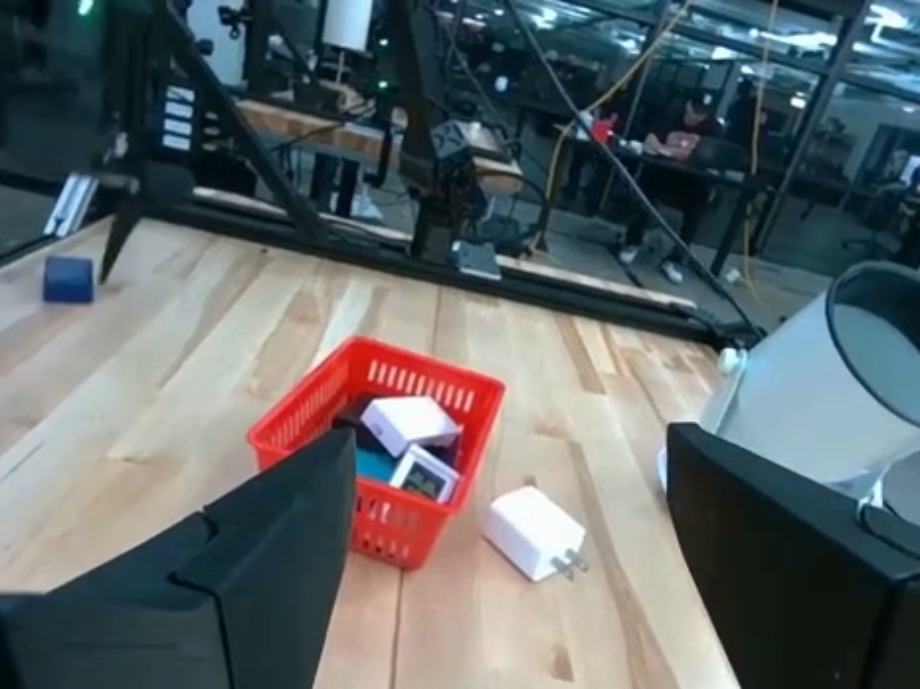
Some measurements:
A grasp on the white plug adapter at pixel (535, 533) requires a jaw opening of about 4.1 centimetres.
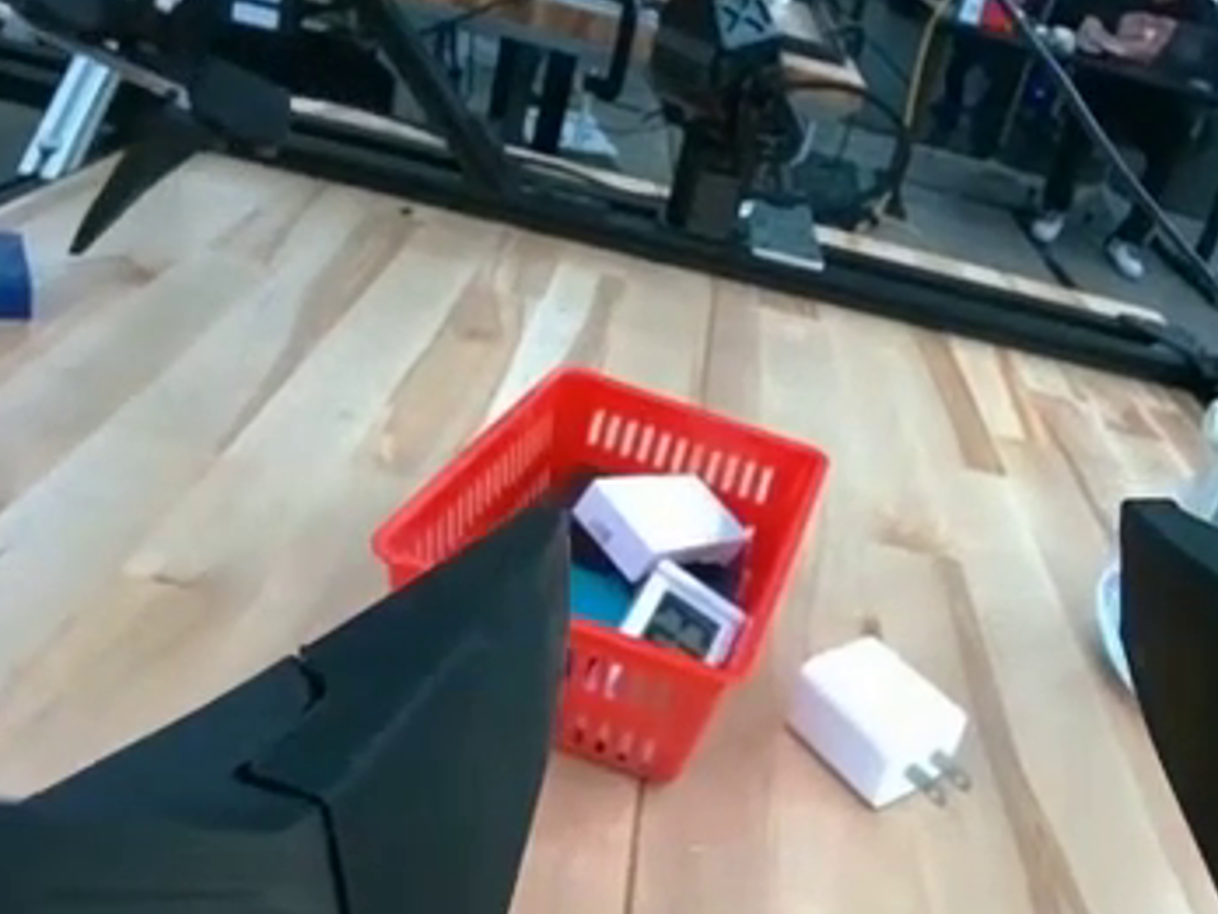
A grasp on the white plug block at pixel (880, 719) requires a jaw opening of about 4.2 centimetres.
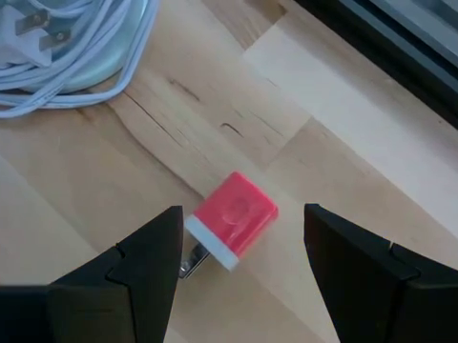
A grasp on the pink-red plug block at pixel (236, 213) requires a jaw opening of about 3.3 centimetres.
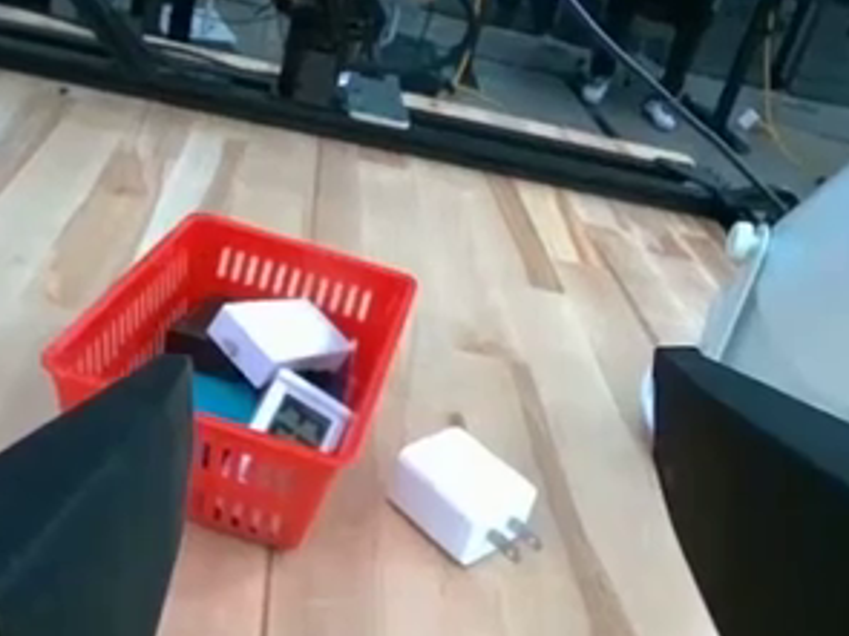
A grasp on the white charger at pixel (464, 496) requires a jaw opening of about 4.1 centimetres.
